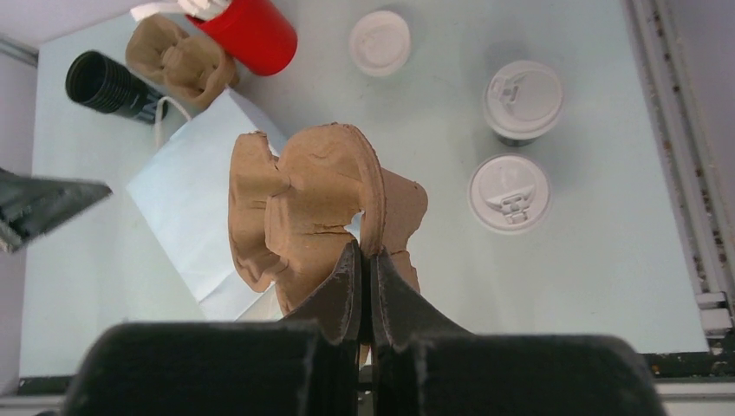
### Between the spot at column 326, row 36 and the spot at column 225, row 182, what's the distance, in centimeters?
Around 30.1 cm.

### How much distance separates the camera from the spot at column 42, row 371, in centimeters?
Around 69.1 cm.

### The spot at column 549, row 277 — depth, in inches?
Around 18.5 in.

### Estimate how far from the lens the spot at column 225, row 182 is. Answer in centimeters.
Around 49.3 cm.

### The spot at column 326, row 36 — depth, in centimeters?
Around 61.5 cm.

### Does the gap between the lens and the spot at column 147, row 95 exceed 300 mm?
Yes.

